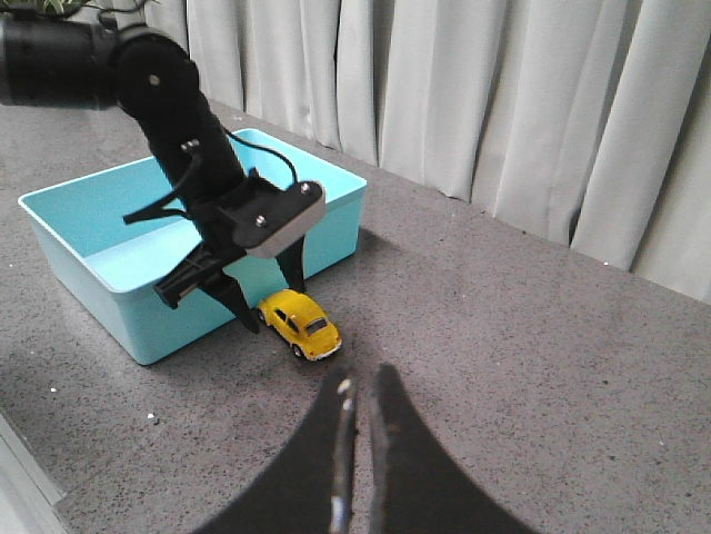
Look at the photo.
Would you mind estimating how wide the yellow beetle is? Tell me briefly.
Roughly 0.047 m.
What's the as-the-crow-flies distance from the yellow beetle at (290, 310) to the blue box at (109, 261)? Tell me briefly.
About 0.266 m.
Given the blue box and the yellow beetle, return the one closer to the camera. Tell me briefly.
Looks like the yellow beetle.
